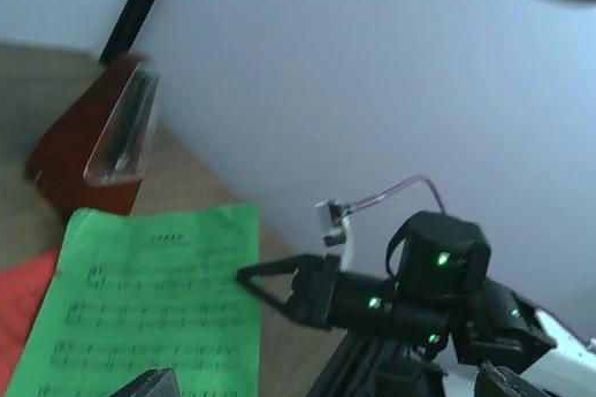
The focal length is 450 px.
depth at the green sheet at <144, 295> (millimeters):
456
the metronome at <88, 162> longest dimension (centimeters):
17
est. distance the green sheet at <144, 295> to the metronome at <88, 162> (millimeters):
166
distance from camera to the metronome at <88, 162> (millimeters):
495
